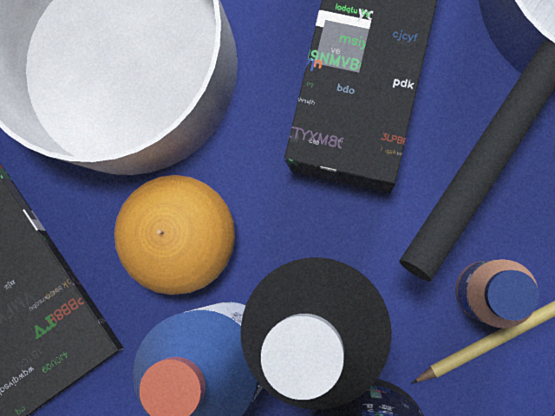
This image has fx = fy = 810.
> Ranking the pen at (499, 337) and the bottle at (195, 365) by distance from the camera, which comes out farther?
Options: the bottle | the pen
the pen
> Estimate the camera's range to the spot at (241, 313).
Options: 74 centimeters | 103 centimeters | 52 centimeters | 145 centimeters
52 centimeters
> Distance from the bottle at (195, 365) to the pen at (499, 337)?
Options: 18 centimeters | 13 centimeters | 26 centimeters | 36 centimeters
26 centimeters
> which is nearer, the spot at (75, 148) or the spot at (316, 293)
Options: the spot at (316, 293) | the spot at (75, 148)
the spot at (316, 293)
